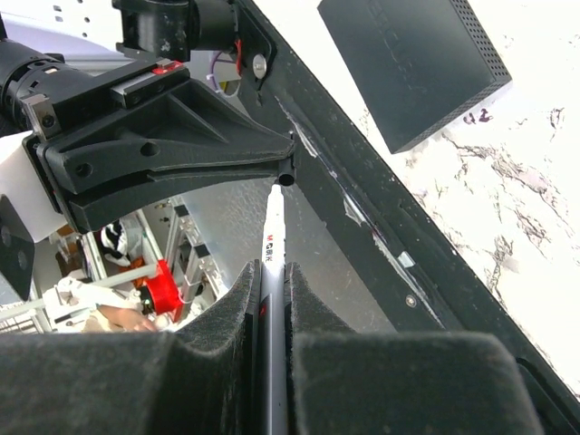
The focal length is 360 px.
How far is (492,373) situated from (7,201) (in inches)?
8.13

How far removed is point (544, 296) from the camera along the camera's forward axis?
10.24 inches

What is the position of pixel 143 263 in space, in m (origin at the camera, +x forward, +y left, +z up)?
(2.198, 0.926, -0.267)

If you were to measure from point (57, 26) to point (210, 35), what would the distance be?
16.9 cm

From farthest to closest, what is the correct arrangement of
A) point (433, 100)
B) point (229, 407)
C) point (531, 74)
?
1. point (433, 100)
2. point (531, 74)
3. point (229, 407)

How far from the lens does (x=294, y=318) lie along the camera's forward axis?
86 millimetres

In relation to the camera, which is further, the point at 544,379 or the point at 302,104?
the point at 302,104

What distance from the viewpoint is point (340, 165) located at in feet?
1.308

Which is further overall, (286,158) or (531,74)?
(531,74)

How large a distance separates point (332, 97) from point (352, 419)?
383mm

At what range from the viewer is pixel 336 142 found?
39.3 centimetres

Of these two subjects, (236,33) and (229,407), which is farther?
(236,33)

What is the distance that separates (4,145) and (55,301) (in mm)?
944

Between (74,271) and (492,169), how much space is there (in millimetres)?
2371

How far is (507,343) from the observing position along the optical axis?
29.3 centimetres

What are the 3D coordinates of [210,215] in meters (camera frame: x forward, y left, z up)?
(0.738, 0.170, 0.010)

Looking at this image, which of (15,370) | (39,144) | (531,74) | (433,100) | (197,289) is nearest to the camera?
(15,370)

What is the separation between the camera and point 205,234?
79.1 cm

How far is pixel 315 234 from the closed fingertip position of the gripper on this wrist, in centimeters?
31.5

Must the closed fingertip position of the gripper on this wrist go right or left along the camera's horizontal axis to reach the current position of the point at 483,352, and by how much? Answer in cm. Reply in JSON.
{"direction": "right", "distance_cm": 2.4}

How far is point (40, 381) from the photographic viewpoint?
32 mm

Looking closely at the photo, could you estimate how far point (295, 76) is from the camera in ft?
1.375

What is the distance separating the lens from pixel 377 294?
15.69 inches

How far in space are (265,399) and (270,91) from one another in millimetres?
433

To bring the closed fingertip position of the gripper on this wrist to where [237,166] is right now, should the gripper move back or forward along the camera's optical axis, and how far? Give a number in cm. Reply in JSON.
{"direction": "forward", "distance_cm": 6.0}

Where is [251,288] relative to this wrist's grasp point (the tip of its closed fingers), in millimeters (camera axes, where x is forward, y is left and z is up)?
(-40, 7, -1)

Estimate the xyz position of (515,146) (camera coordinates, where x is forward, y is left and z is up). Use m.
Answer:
(0.250, -0.158, 0.053)
